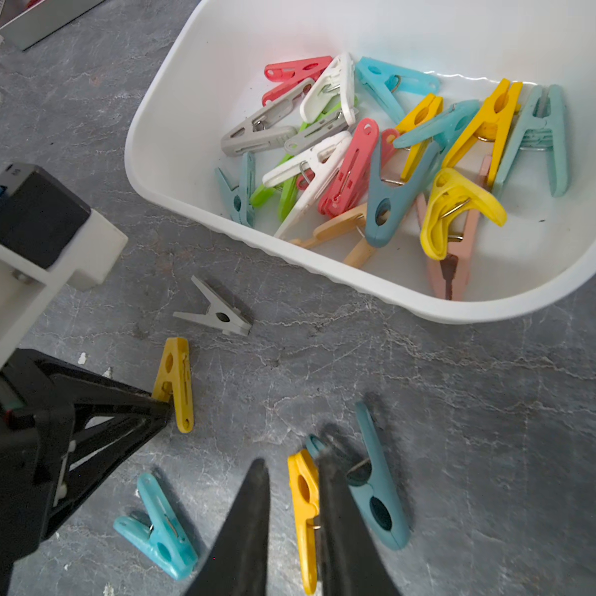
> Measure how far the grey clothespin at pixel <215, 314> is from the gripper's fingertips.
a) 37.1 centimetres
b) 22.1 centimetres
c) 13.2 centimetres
c) 13.2 centimetres
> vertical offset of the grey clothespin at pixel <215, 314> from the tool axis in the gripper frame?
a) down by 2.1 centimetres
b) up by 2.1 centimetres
a) down by 2.1 centimetres
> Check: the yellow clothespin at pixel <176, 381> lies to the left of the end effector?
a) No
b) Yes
b) Yes
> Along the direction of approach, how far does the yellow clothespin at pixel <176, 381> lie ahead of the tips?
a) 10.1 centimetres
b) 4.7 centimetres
a) 10.1 centimetres
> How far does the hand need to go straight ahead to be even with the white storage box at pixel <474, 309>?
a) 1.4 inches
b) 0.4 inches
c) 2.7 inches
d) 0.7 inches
a) 1.4 inches
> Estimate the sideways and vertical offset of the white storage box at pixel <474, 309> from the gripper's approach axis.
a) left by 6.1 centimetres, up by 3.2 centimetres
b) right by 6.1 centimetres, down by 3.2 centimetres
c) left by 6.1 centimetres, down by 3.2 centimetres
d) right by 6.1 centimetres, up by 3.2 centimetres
d) right by 6.1 centimetres, up by 3.2 centimetres
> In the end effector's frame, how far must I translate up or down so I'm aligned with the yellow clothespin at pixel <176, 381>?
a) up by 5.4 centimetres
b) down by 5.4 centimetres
b) down by 5.4 centimetres
